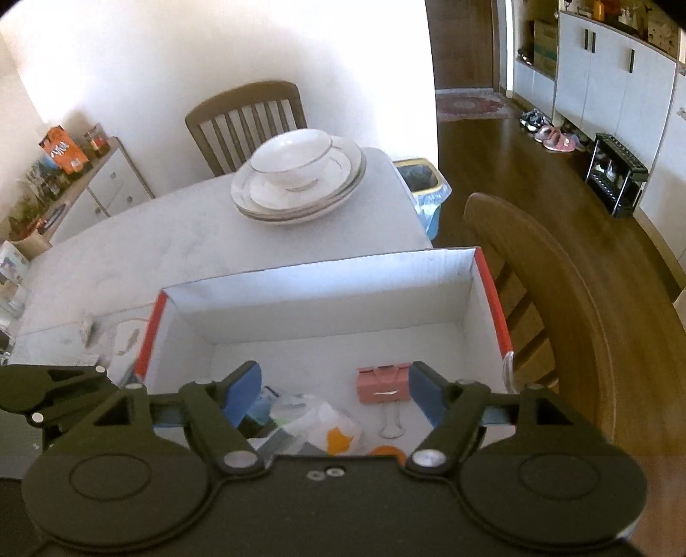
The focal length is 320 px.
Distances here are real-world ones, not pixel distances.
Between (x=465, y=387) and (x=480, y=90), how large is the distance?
308.3 centimetres

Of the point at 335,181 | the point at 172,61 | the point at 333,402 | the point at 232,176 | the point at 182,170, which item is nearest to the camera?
the point at 333,402

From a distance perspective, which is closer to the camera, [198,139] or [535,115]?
[198,139]

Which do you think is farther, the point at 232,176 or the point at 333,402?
the point at 232,176

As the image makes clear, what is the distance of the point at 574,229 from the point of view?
1.234 m

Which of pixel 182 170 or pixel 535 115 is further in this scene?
pixel 535 115

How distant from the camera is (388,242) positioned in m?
0.378

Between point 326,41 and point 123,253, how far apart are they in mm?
831

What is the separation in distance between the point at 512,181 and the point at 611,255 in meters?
0.663

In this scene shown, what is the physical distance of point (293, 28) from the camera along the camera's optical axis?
2.364 ft

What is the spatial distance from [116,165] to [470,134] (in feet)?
6.538

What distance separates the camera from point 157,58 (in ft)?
2.242

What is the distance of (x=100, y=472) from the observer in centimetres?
4.1

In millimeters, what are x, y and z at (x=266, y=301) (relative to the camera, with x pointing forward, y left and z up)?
(290, 69, -3)

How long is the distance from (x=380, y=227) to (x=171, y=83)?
0.959m

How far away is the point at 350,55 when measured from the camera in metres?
0.773

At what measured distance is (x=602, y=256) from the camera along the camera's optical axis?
1.125 m

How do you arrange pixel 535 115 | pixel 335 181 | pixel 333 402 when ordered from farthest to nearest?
pixel 535 115 > pixel 335 181 > pixel 333 402

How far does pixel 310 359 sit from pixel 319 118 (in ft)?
3.034

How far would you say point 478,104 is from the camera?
2.037 m

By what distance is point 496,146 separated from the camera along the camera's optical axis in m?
1.677

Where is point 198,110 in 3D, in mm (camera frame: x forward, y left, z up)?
(832, 465, 610)

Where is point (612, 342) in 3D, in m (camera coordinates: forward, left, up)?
(0.916, -1.067, -0.174)
